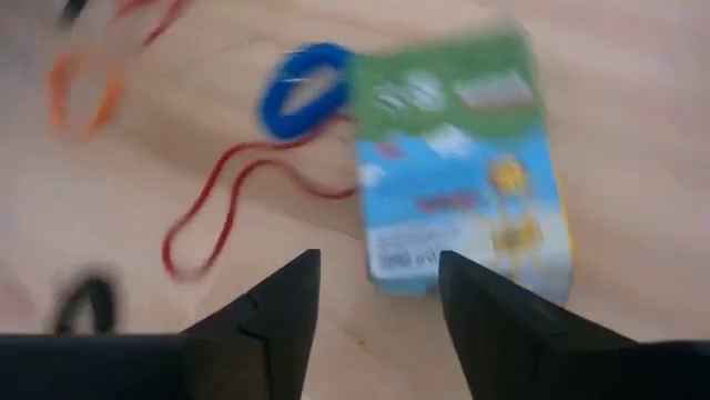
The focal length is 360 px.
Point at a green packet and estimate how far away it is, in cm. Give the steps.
Location: (460, 167)
Edge pixels: (360, 187), (550, 165)
Span in the image = √((550 - 360)² + (187 - 165)²) = 191 px
Actual span ≈ 7.0 cm
Depth = focal length · actual span / span in the image = 360 · 7.0 / 191 = 13.2 cm
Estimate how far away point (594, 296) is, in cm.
14.2
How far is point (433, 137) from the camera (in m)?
0.142
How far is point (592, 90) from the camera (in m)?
0.157
